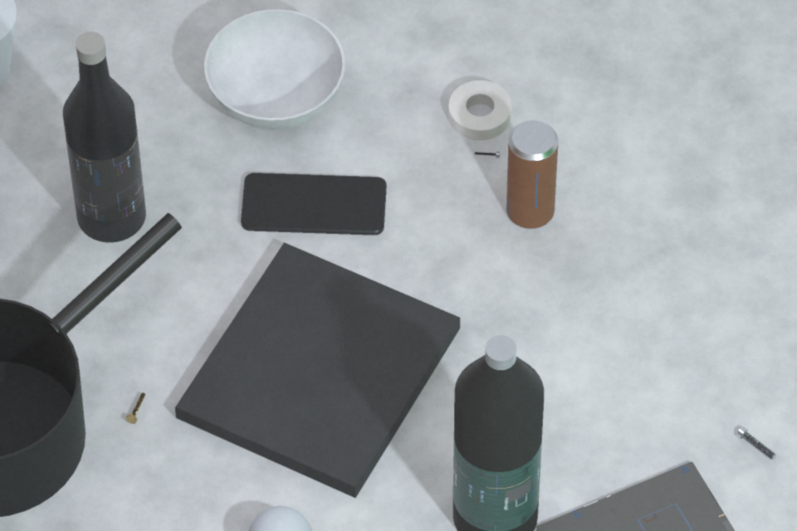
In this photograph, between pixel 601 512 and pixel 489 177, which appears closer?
pixel 601 512

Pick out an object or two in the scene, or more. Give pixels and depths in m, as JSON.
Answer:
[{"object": "box", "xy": [318, 369], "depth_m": 3.722}]

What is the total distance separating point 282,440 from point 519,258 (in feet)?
1.16

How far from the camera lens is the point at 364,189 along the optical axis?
3873 millimetres

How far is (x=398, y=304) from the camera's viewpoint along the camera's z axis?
12.363 ft

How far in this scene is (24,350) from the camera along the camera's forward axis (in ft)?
12.23

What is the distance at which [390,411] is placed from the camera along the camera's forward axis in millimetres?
3691

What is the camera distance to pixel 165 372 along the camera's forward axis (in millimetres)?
3747

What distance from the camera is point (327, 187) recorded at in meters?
3.88

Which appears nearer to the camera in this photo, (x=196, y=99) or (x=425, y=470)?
(x=425, y=470)

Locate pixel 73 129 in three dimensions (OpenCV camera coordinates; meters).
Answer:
(-0.340, -0.143, 3.695)

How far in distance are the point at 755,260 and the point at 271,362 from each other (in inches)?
21.27

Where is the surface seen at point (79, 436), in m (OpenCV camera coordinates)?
(-0.330, 0.177, 3.653)

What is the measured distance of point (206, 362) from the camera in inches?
146.75

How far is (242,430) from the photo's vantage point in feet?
12.07

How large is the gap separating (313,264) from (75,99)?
322mm

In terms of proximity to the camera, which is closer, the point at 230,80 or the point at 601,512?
the point at 601,512

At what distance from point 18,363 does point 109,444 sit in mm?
141
